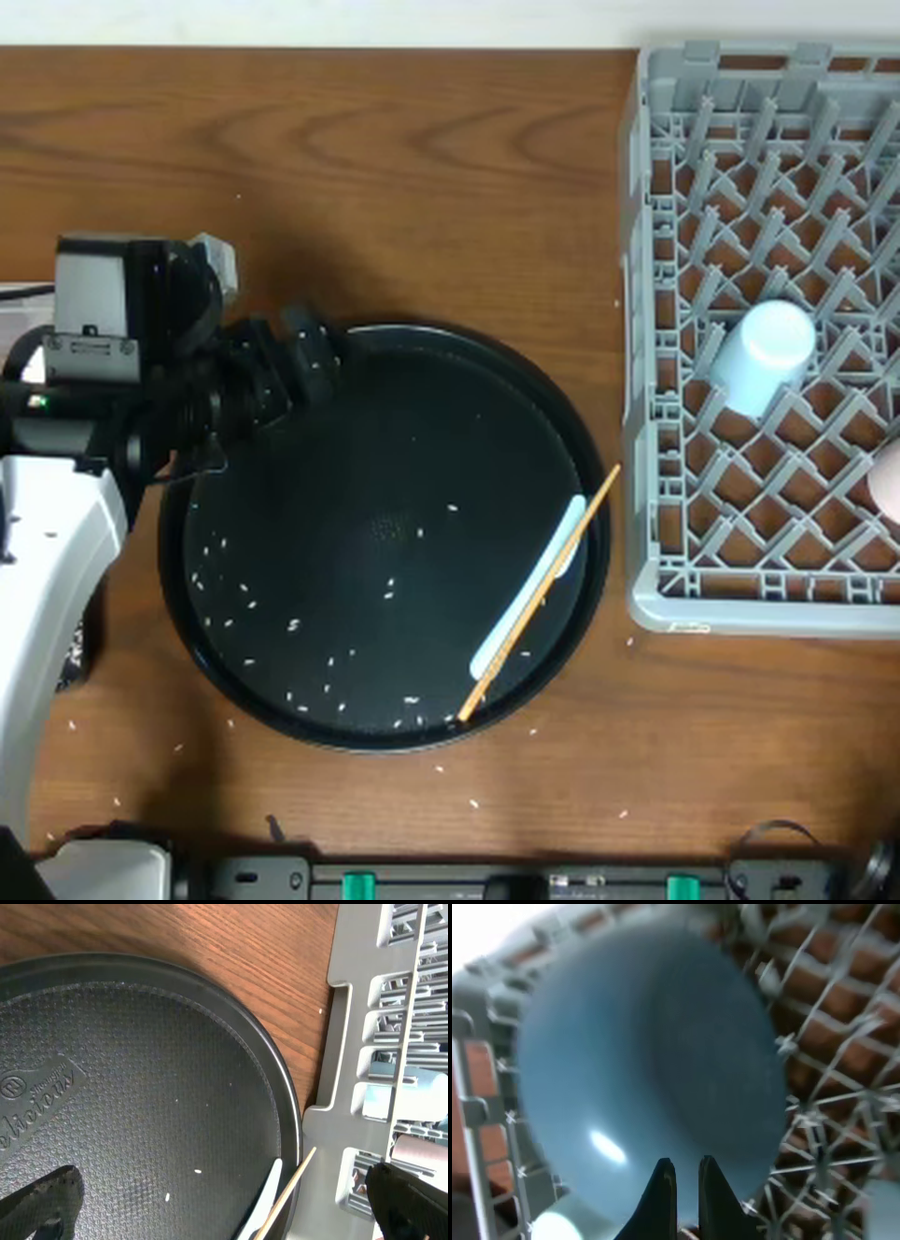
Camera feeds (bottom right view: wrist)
From this vantage point, how far off is pixel (807, 976)?
~9.9 in

Give me the depth of pixel (636, 1213).
~2.7 in

distance camera pixel (871, 1204)
~7.2 in

Where along the depth axis is pixel (742, 943), counting from the camera?
~10.7 in

Give me the range from the camera to pixel (501, 1078).
~14.0 in

Report the depth value at pixel (478, 1079).
~17.9 in

How far into the scene is pixel (484, 1106), counting from the camera?
~13.0 in

How far is it from pixel (871, 1204) over to pixel (807, 976)?
~7.0 in

